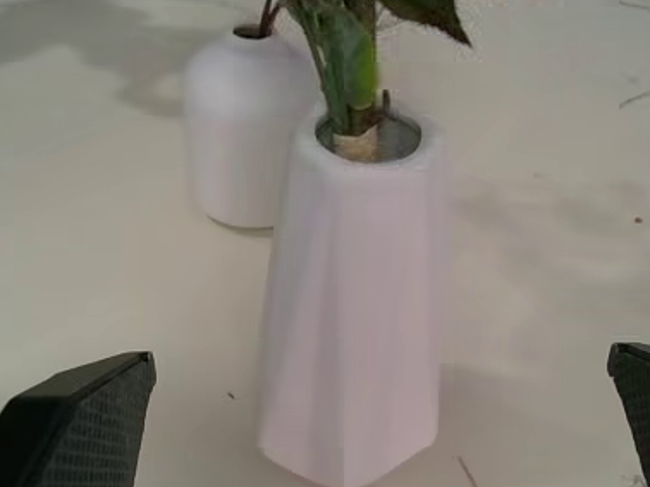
What's the spatial distance between the surface at (441,169) and the surface at (389,379)?
a) 2.0 inches b) 2.9 inches
b
If I'm looking through this camera, how far away is the surface at (441,169)?
a) 8.1 inches b) 13.6 inches
a
The surface at (288,314) is how far from the camera?
a) 9.0 inches b) 2.7 inches c) 5.0 inches d) 16.4 inches
a
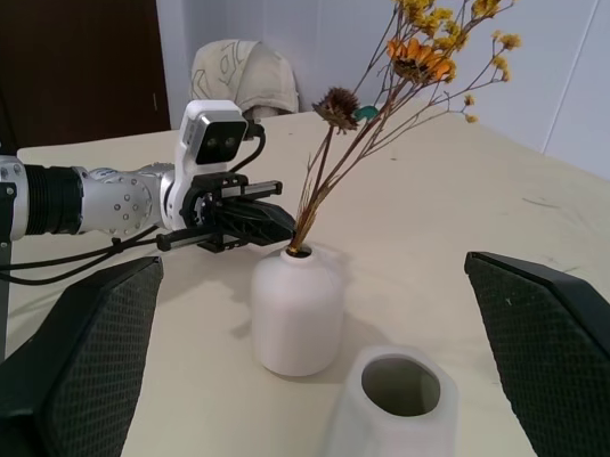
What's the spatial distance between the surface at (376,451) and the surface at (432,385)?
a) 0.7 inches b) 2.9 inches c) 1.4 inches
c
If I'm looking through this camera, how far away is the surface at (222,207)?
a) 50.1 inches b) 21.2 inches c) 32.6 inches d) 13.8 inches
d
The surface at (86,390) is how far from the camera?
a) 2.5 inches b) 4.1 inches
a
